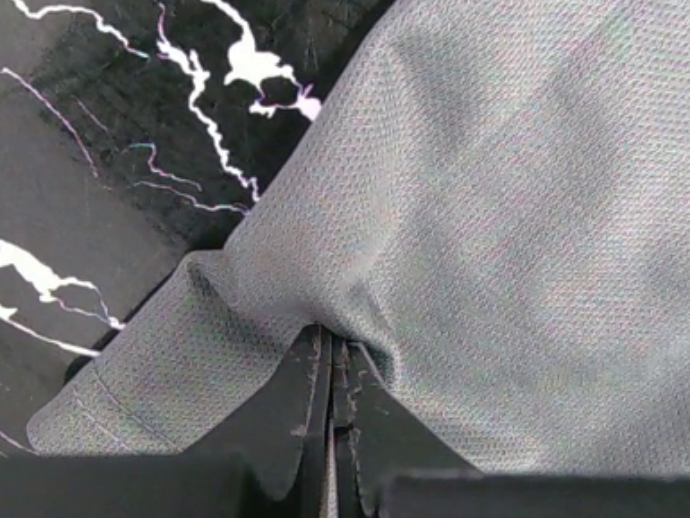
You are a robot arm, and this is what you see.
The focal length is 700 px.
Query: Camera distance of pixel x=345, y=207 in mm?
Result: about 135 millimetres
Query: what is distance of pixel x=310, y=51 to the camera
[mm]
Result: about 130 millimetres
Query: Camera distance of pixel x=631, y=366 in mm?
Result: about 156 millimetres
